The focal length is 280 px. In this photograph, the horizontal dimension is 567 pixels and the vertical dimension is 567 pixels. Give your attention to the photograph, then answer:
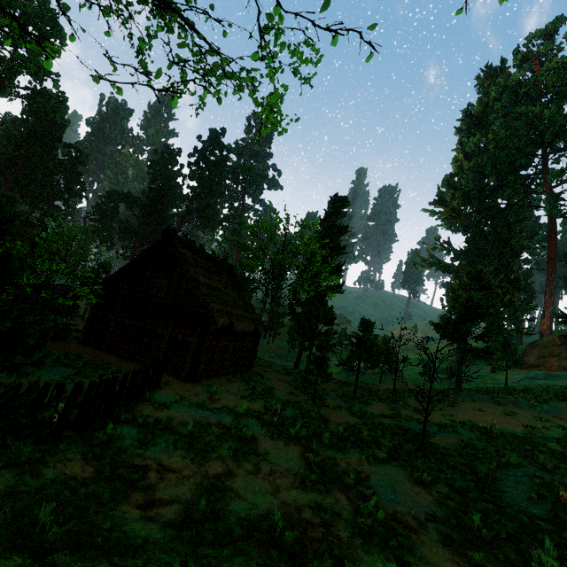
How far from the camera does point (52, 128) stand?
5259 centimetres

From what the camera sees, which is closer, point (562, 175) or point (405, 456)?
point (405, 456)

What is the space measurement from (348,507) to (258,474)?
238cm

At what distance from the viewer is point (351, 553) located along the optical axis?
5.49 m

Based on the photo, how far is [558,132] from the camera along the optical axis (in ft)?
134

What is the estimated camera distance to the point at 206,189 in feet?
211

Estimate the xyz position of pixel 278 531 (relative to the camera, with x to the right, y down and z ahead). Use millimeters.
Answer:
(-97, 4916, 5629)

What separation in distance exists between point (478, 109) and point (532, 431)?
7105 cm

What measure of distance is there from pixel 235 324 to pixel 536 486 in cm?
1396

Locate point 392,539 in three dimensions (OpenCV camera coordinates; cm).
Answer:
(233, 546, 604)

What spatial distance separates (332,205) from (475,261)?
3250 centimetres

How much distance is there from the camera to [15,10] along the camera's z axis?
48.0 m

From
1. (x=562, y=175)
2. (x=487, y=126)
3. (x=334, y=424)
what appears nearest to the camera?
(x=334, y=424)

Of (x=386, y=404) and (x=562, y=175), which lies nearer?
(x=386, y=404)

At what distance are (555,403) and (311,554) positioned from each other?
25.0 metres

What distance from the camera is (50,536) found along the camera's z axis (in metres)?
3.73

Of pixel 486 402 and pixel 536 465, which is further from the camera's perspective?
pixel 486 402

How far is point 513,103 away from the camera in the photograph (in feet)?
171

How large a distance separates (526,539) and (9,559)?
9.61 meters

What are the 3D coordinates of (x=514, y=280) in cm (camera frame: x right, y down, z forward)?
(3506, -47, 4306)

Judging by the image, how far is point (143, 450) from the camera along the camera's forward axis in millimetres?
7320

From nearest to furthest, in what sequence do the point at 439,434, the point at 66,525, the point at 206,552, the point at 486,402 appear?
the point at 66,525, the point at 206,552, the point at 439,434, the point at 486,402

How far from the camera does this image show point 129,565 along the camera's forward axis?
12.7ft
